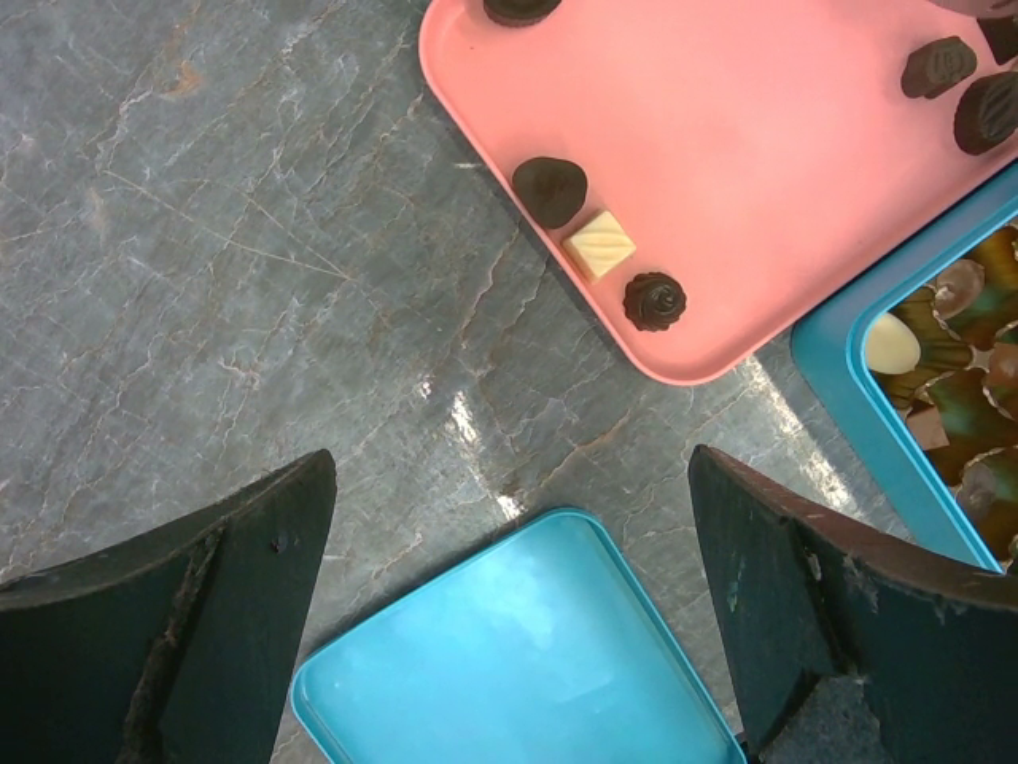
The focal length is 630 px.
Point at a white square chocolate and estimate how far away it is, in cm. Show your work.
Location: (598, 245)
Endpoints: (575, 264), (621, 229)
Apparent size = sqrt((621 - 575)^2 + (264 - 229)^2) = 58 px
True size: about 2.6 cm
Depth = focal length * true size / apparent size = 630 * 2.6 / 58 = 28.2 cm
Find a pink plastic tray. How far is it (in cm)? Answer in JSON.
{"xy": [751, 142], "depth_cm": 29.9}
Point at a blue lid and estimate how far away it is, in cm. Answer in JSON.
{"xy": [532, 656], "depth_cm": 32.6}
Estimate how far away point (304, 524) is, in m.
0.13
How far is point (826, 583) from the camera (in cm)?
8.4
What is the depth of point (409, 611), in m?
0.32
